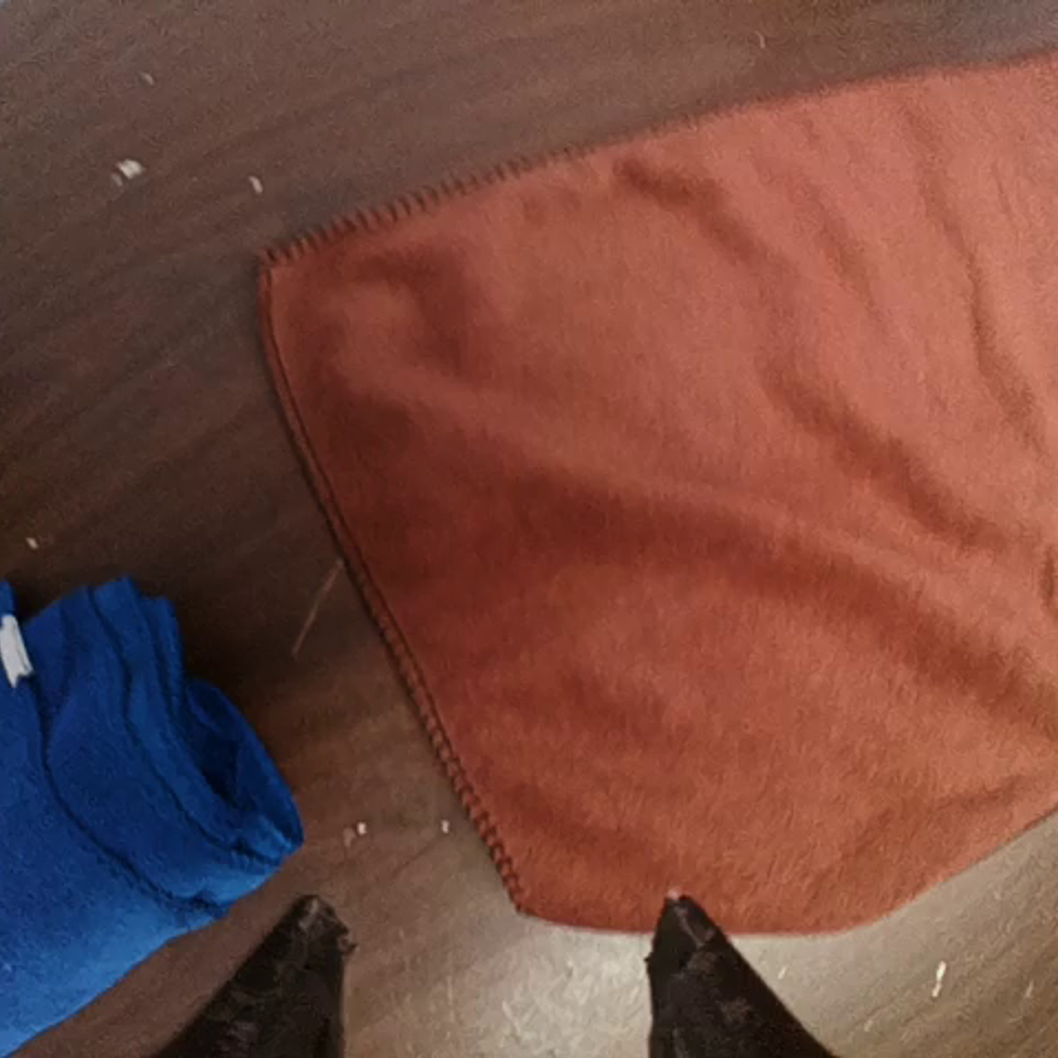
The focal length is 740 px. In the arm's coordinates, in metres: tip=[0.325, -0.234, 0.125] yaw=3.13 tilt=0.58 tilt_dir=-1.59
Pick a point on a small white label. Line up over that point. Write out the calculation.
Small white label: at (9, 633)
Where the gripper would land: (490, 797)
Error right in the picture ≈ -0.143 m
Error up in the picture ≈ 0.042 m
Picture right, in the arm's axes = (cos(yaw), sin(yaw)) = (cos(3.13), sin(3.13)) = (-1.000, 0.012)
Picture up, in the arm's axes = (-sin(yaw), cos(yaw)) = (-0.012, -1.000)
Move = error right × picture right + error up × picture up = -0.143 × (-1.000, 0.012) + 0.042 × (-0.012, -1.000) = (0.142, -0.044) m
Target = tip + move = (0.325, -0.234) + (0.142, -0.044) = (0.467, -0.278) m
Distance to move = √(0.142² + (-0.044)²) = 0.149 m
Lined up already (within 0.02 m)? 0.149 ≥ 0.02, so no
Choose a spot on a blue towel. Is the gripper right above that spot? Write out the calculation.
Blue towel: at (73, 816)
Where the gripper would land: (490, 797)
Error right in the picture ≈ -0.104 m
Error up in the picture ≈ -0.003 m
Picture right, in the arm's axes = (cos(yaw), sin(yaw)) = (cos(3.13), sin(3.13)) = (-1.000, 0.012)
Picture up, in the arm's axes = (-sin(yaw), cos(yaw)) = (-0.012, -1.000)
Move = error right × picture right + error up × picture up = -0.104 × (-1.000, 0.012) + (-0.003) × (-0.012, -1.000) = (0.104, 0.002) m
Target = tip + move = (0.325, -0.234) + (0.104, 0.002) = (0.429, -0.232) m
Distance to move = √(0.104² + 0.002²) = 0.104 m
Lined up (within 0.02 m)? 0.104 ≥ 0.02, so no
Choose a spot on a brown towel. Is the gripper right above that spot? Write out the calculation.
Brown towel: at (735, 439)
Where the gripper would land: (490, 797)
Error right in the picture ≈ 0.075 m
Error up in the picture ≈ 0.107 m
Picture right, in the arm's axes = (cos(yaw), sin(yaw)) = (cos(3.13), sin(3.13)) = (-1.000, 0.012)
Picture up, in the arm's axes = (-sin(yaw), cos(yaw)) = (-0.012, -1.000)
Move = error right × picture right + error up × picture up = 0.075 × (-1.000, 0.012) + 0.107 × (-0.012, -1.000) = (-0.076, -0.106) m
Target = tip + move = (0.325, -0.234) + (-0.076, -0.106) = (0.249, -0.340) m
Distance to move = √((-0.076)² + (-0.106)²) = 0.130 m
Lined up (within 0.02 m)? 0.130 ≥ 0.02, so no
